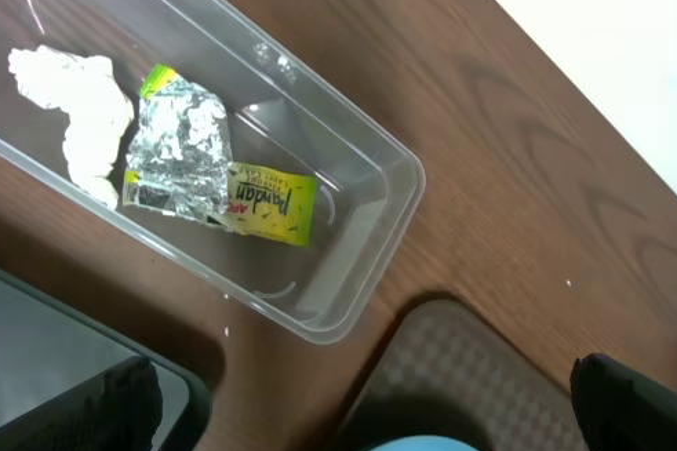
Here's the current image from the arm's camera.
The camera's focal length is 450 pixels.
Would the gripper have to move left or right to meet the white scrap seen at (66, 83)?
Left.
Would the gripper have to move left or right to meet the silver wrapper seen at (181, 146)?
Left.
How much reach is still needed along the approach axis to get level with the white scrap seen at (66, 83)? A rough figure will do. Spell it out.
Twenty-one centimetres.
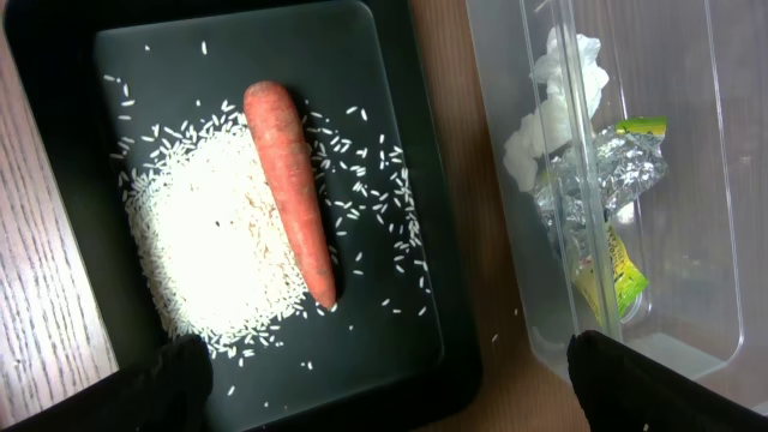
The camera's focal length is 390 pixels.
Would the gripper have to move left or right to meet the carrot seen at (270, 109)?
Left.
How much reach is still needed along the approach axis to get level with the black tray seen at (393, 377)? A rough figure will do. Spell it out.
Twelve centimetres.
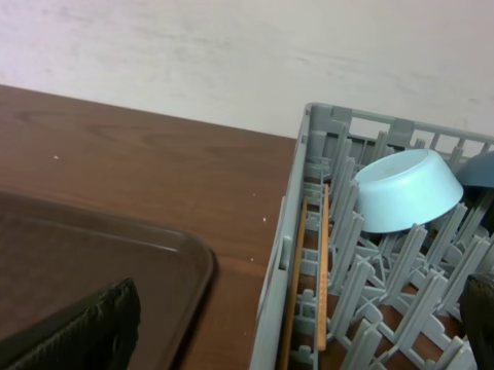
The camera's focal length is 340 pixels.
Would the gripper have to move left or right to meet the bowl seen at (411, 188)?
Right.
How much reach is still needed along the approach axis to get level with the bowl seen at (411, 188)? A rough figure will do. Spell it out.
Twenty-one centimetres.
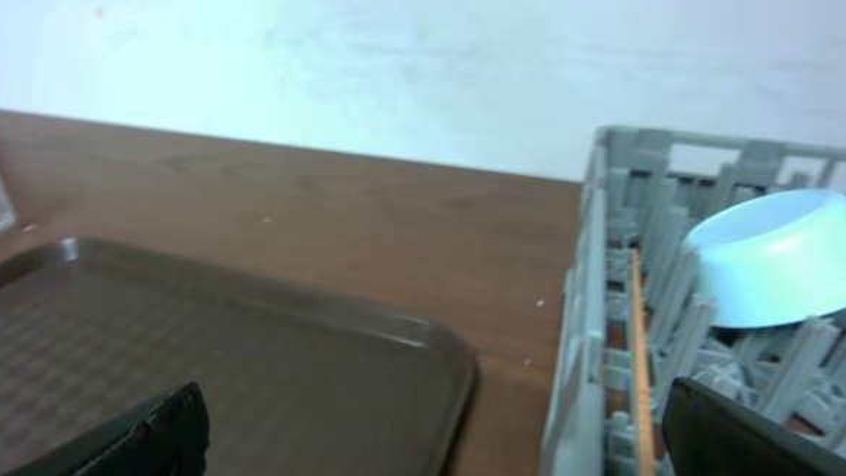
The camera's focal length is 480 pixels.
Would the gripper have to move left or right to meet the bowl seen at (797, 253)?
Right.
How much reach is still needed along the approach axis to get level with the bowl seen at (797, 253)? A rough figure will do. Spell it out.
Seventeen centimetres.
